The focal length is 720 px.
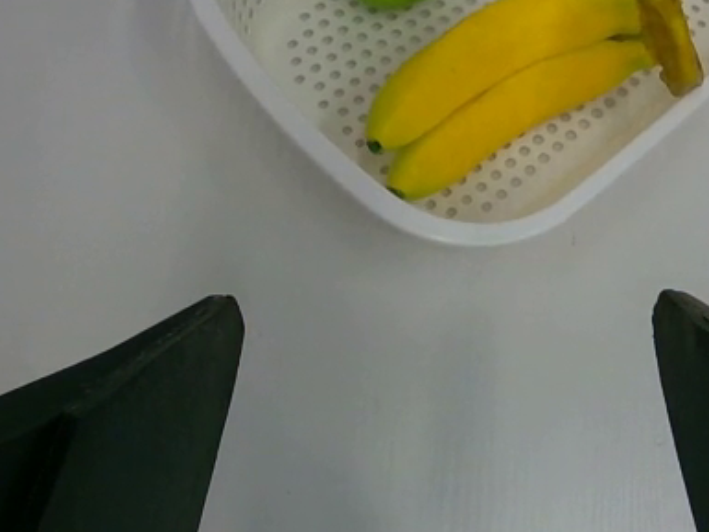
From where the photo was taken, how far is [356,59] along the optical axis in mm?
425

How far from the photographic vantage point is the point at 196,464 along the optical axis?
0.432 feet

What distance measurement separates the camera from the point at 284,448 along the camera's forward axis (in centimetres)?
36.4

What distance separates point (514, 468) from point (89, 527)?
299 millimetres

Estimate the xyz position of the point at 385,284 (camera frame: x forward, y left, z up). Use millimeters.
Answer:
(388, -18, -9)

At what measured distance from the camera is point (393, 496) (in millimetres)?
358

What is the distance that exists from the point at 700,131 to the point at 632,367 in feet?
0.520

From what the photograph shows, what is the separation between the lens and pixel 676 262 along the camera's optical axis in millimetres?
396

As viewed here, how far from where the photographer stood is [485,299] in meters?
0.387

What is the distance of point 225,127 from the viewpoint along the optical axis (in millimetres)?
413

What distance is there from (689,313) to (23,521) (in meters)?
0.106

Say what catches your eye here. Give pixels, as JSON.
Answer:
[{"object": "basket", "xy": [479, 219]}]

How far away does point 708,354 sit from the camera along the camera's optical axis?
4.47 inches

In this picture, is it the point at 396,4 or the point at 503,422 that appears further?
the point at 396,4

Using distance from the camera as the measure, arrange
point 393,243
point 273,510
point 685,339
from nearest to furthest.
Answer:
point 685,339 < point 273,510 < point 393,243

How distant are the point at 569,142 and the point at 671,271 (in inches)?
3.75

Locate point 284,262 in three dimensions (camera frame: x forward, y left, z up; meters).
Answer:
(0.390, 0.036, 0.002)
